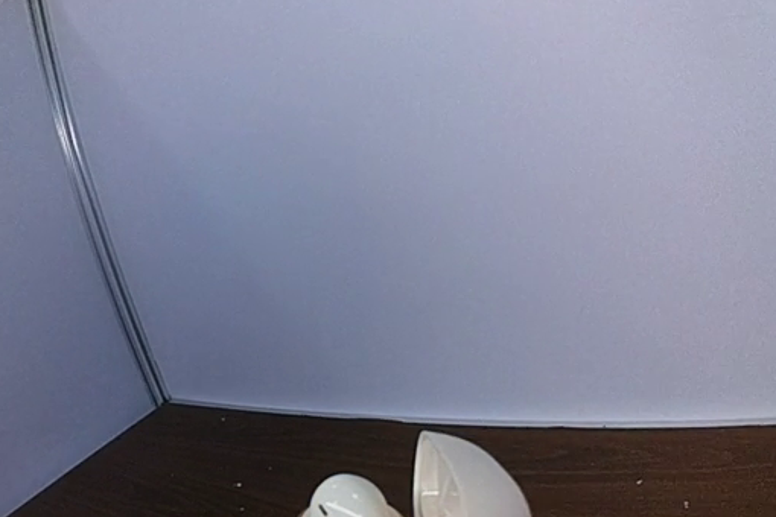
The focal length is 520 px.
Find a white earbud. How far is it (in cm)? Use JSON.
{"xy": [350, 508], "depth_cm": 8.8}
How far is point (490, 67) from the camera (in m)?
0.485
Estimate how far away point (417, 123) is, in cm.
55.1
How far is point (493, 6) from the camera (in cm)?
45.5
